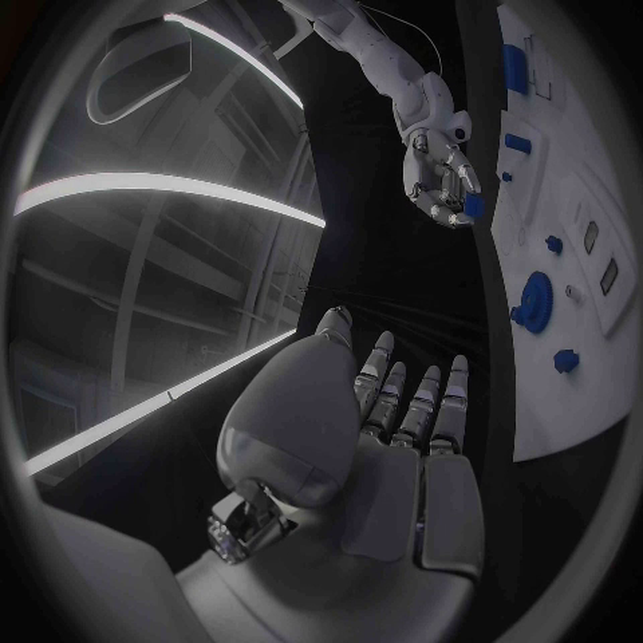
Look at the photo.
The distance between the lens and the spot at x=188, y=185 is 41.8 in.
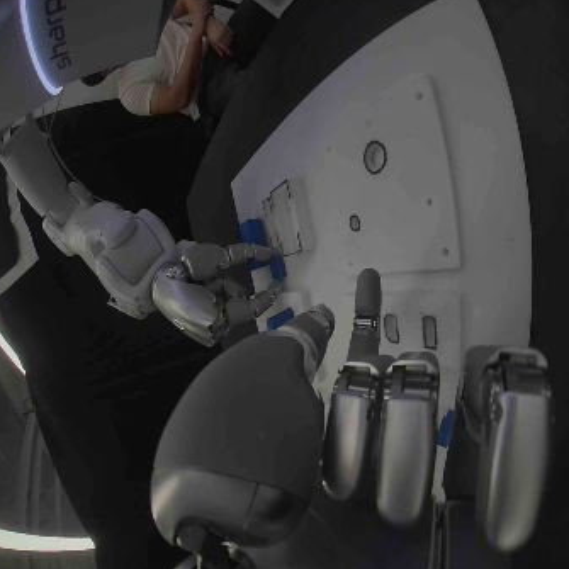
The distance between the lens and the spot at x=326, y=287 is 10.1 in.
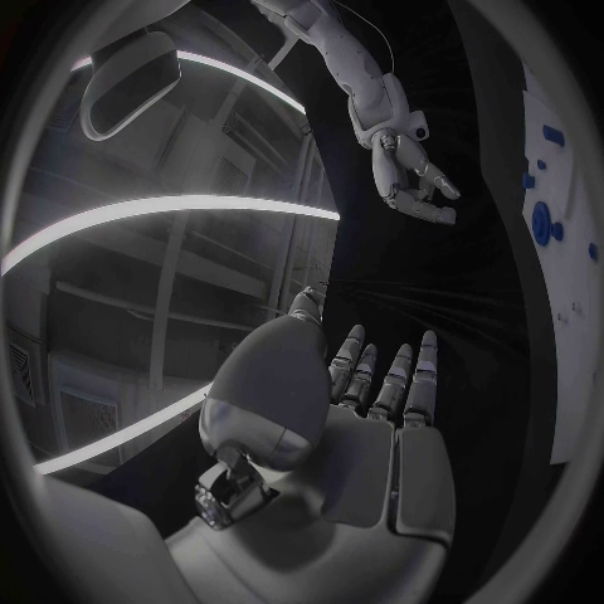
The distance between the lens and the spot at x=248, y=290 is 106.1 in.
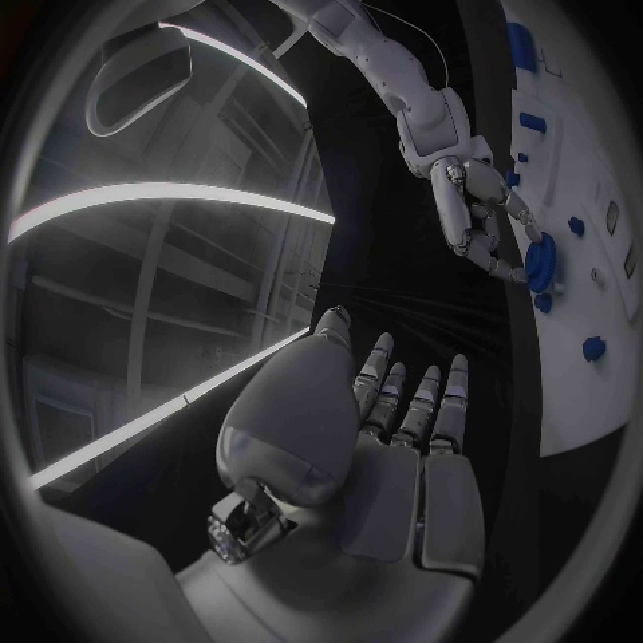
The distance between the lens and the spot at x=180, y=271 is 70.6 in.
